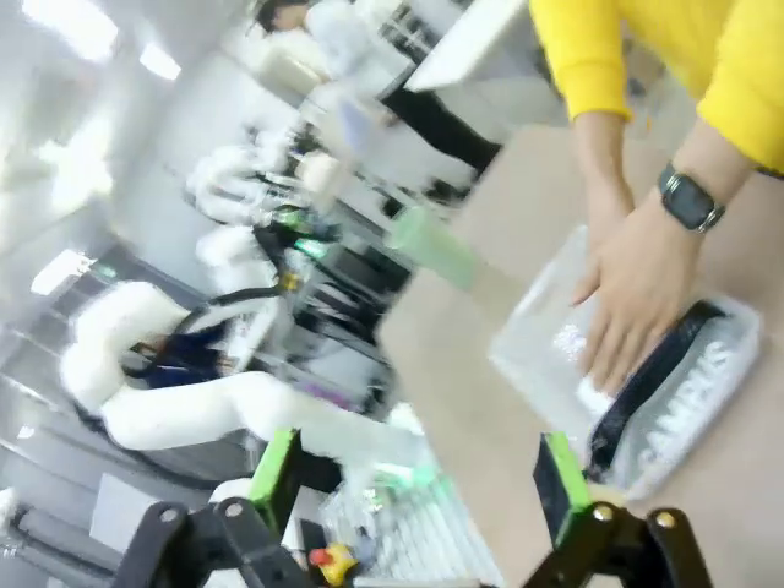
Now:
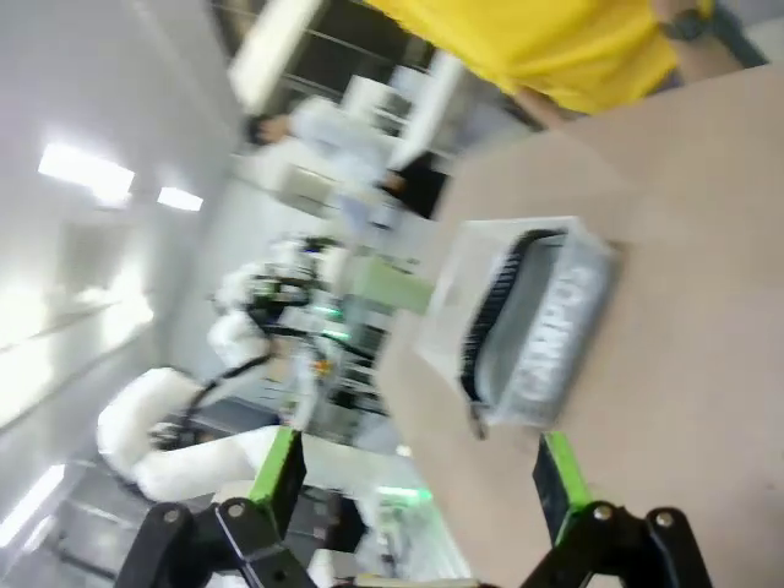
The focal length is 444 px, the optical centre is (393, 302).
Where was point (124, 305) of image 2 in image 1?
[81, 168]
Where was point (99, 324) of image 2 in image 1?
[53, 185]
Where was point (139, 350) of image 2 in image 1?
[90, 220]
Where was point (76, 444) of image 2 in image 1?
[10, 311]
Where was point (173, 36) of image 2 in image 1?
out of view
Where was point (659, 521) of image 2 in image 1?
on the gripper
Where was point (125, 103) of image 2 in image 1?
out of view
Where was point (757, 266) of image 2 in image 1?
out of view
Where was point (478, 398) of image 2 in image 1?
[599, 467]
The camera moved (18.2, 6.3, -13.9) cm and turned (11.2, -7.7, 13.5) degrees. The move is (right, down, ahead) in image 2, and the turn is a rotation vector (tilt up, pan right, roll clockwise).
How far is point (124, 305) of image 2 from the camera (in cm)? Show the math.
In image 1: (81, 168)
Lens distortion: too large to triangulate
Depth by eye: about 335.9 cm
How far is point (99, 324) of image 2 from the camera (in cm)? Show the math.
In image 1: (53, 185)
Lens distortion: too large to triangulate
Depth by eye: about 296.8 cm
